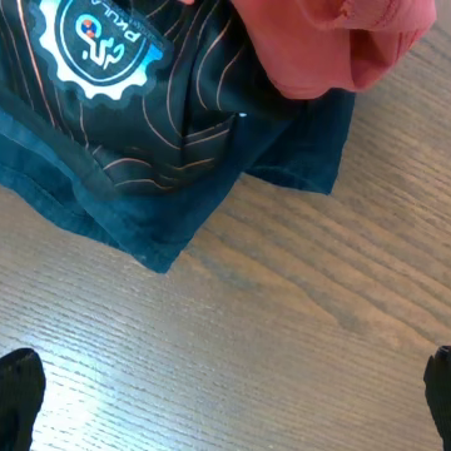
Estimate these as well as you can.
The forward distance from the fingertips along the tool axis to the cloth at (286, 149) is 6.1 in.
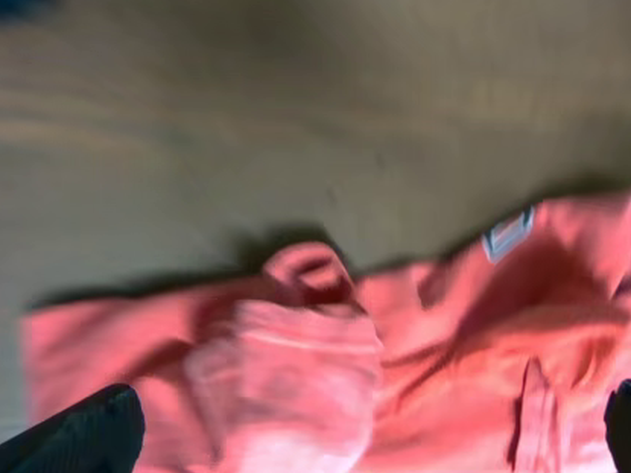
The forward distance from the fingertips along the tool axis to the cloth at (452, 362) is 5.8 in.
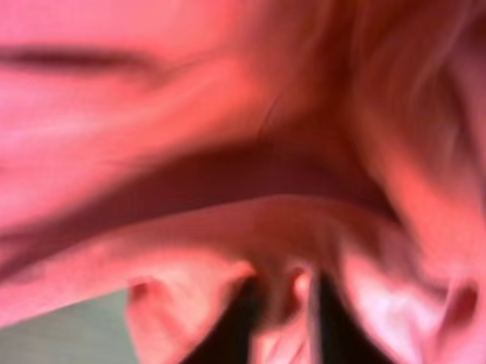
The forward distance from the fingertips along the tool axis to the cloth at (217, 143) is 3.1 in.
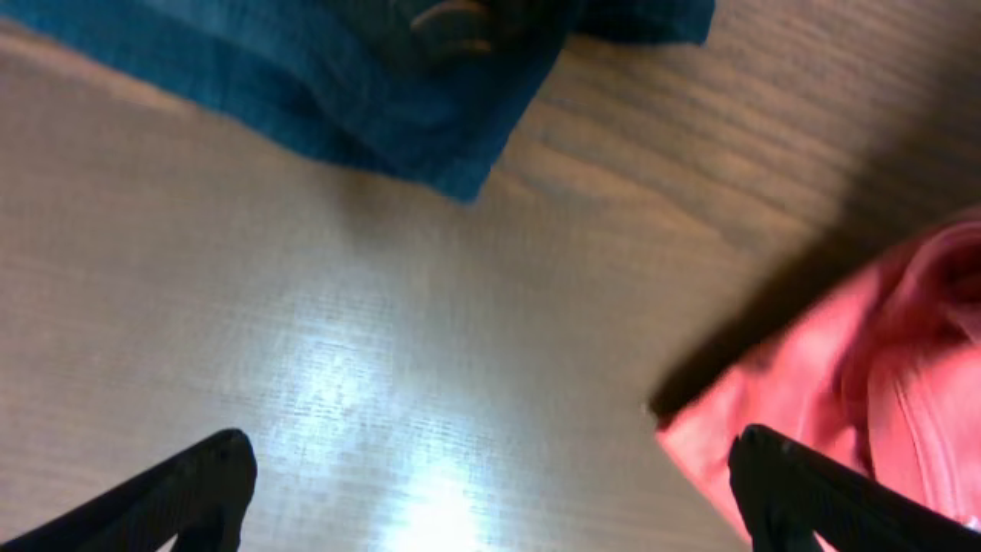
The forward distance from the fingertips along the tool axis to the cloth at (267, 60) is 4.5 in.
